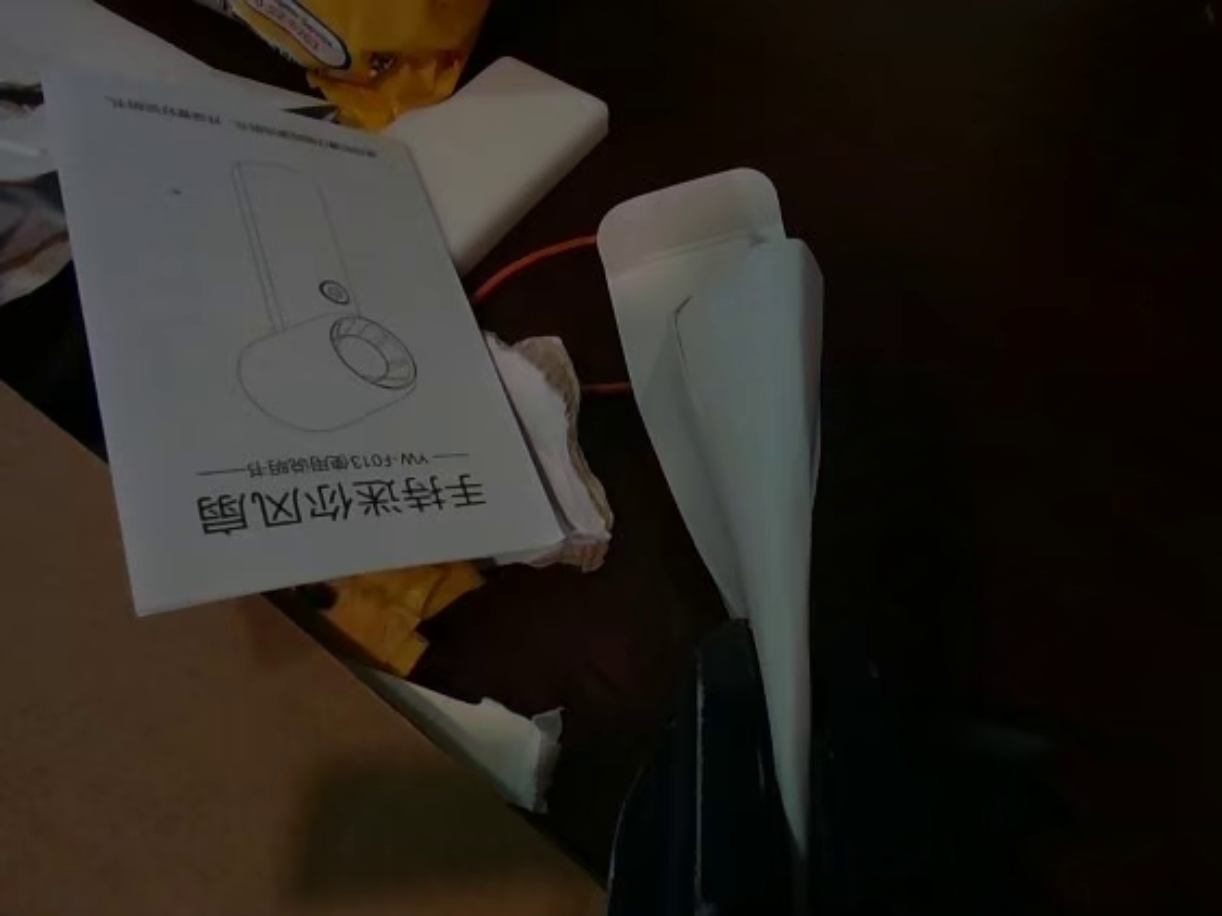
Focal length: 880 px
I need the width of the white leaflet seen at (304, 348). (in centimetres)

The white leaflet seen at (304, 348) measures 5.7cm across.

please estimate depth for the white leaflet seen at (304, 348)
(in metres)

The distance between the lens and the white leaflet seen at (304, 348) is 0.124m.

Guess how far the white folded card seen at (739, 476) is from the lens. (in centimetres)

Measured from the camera, the white folded card seen at (739, 476) is 9.7cm away.

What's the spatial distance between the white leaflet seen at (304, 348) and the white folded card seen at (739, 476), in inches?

The vector from the white leaflet seen at (304, 348) to the white folded card seen at (739, 476) has a length of 2.7in.

